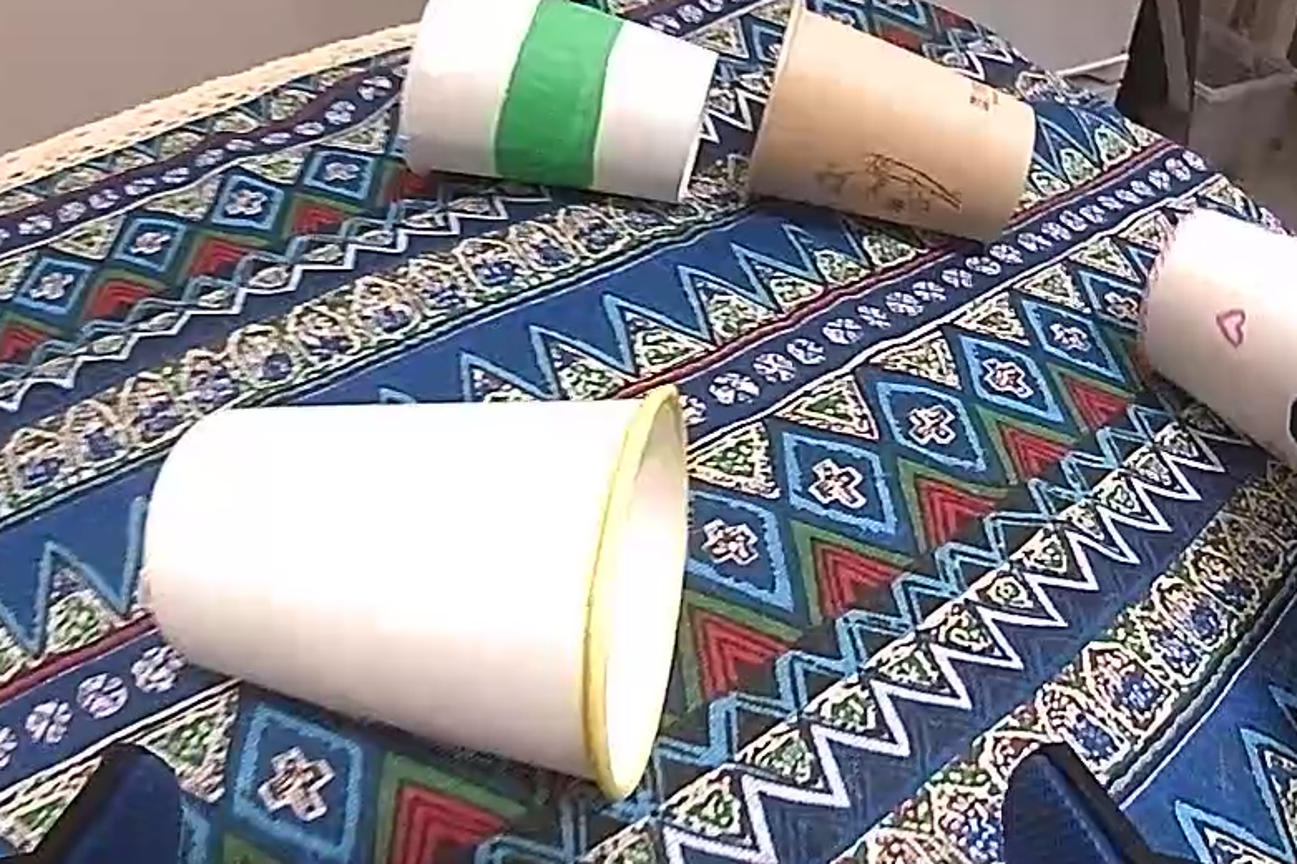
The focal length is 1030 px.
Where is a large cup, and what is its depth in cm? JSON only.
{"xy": [445, 572], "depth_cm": 15.5}
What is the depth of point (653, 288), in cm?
30.4
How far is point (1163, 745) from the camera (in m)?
0.199
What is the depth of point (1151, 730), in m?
0.201
